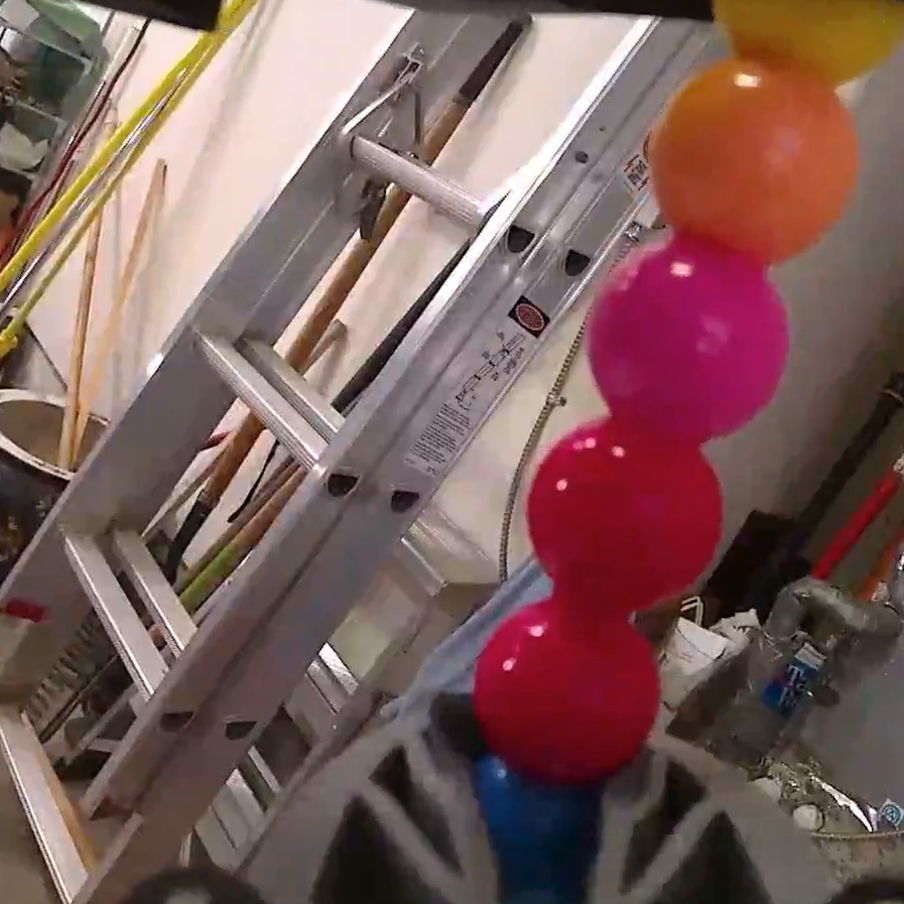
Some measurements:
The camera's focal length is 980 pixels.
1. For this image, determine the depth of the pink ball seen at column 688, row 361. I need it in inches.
3.9 in.
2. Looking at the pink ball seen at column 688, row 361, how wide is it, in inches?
0.8 in.
